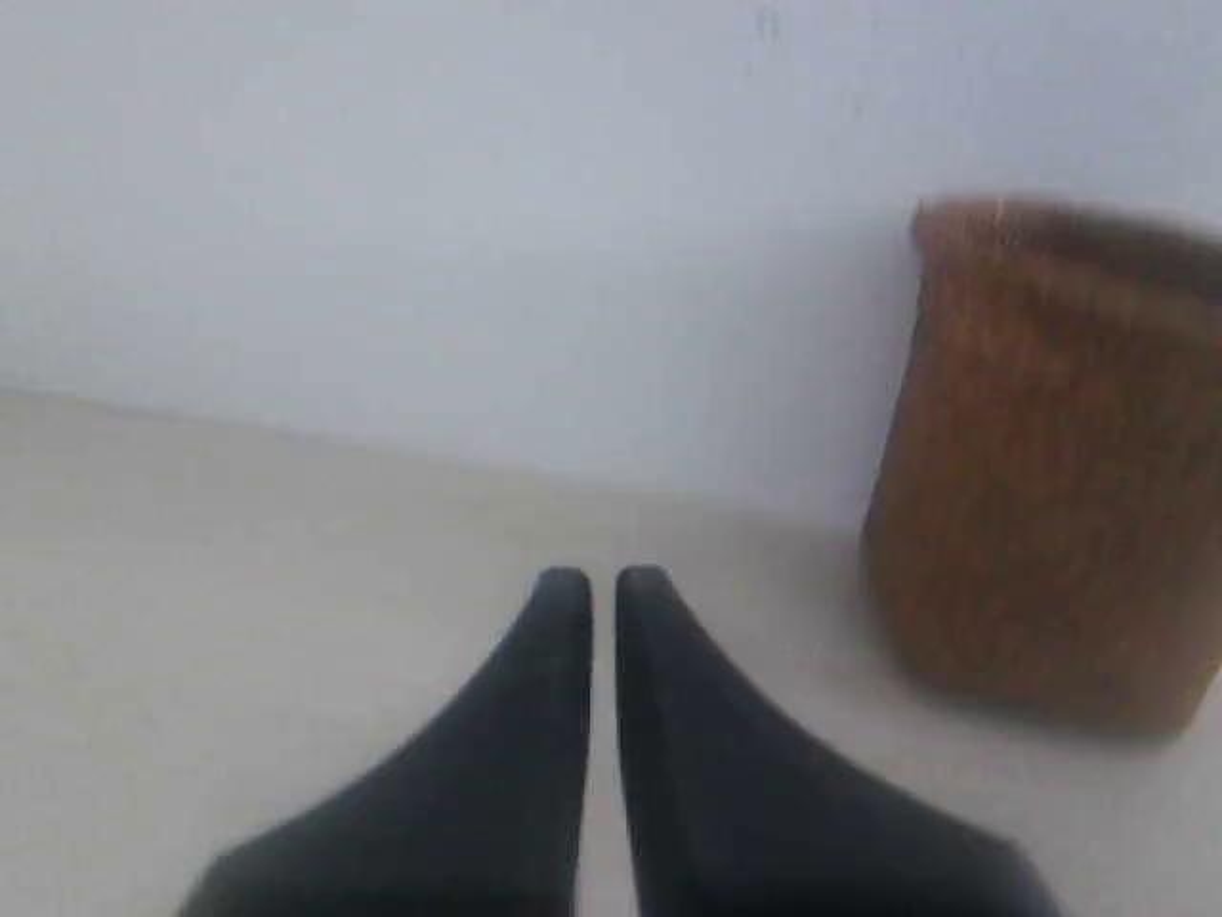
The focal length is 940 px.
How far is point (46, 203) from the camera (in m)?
0.66
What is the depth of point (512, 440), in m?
0.71
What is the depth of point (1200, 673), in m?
0.51
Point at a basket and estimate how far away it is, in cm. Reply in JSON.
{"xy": [1041, 543], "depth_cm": 47.9}
